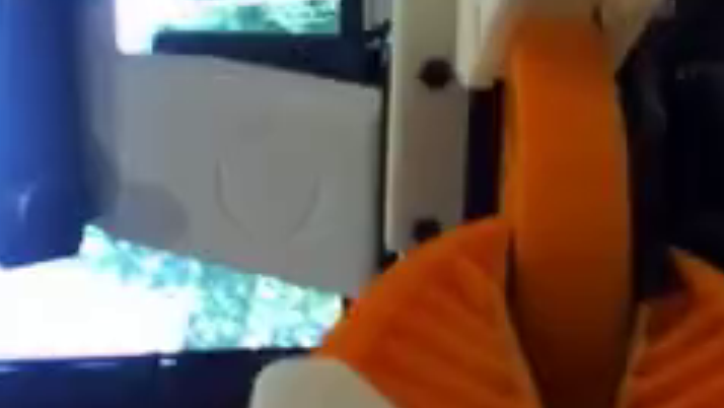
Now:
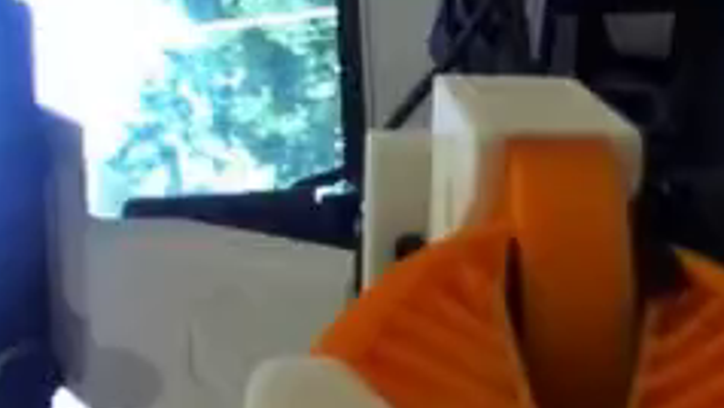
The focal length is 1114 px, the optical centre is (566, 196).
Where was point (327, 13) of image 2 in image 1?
out of view
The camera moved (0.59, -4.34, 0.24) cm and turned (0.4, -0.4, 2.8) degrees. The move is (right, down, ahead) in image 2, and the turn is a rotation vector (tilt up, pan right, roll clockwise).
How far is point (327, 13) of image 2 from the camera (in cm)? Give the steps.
Same point in image 1: out of view, so can't triangulate
Depth ≈ 325.5 cm
